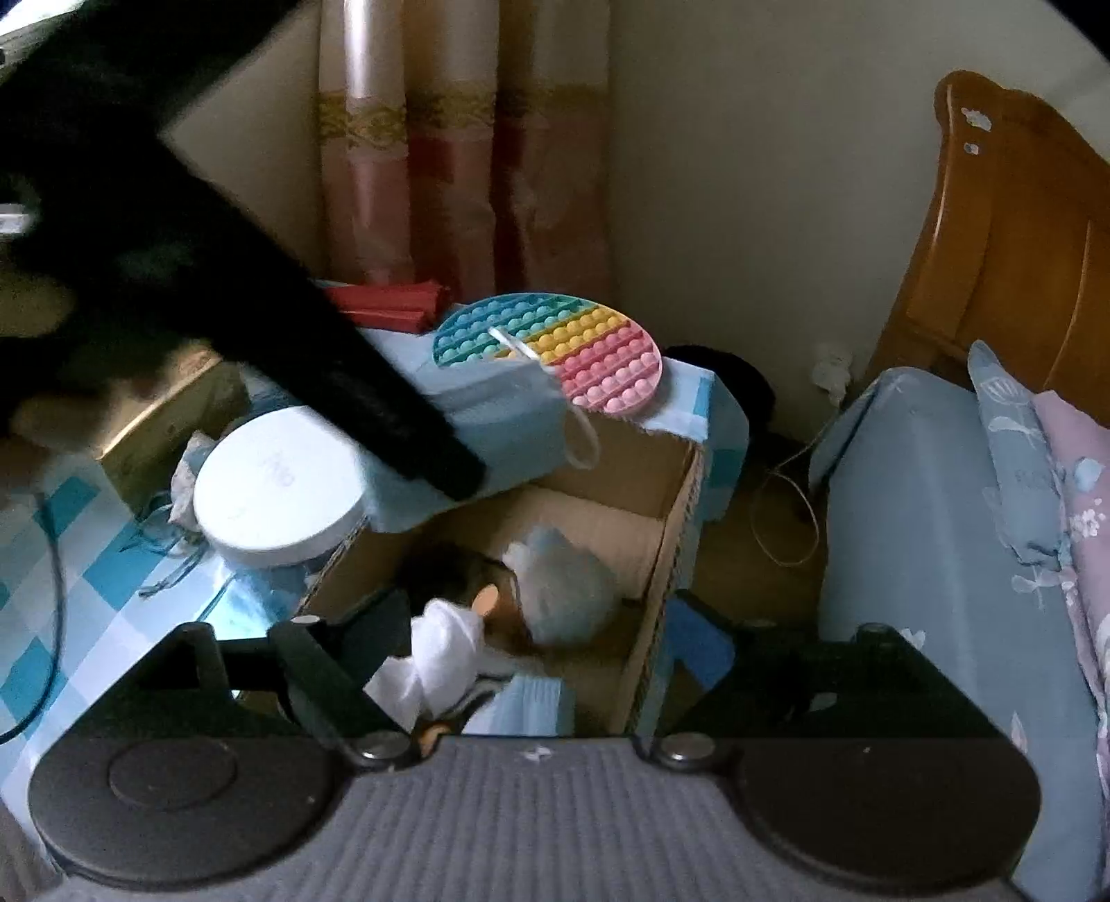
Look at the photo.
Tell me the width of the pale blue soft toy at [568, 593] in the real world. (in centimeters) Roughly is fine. about 4 centimeters
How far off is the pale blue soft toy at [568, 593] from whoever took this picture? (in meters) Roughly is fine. about 0.22 meters
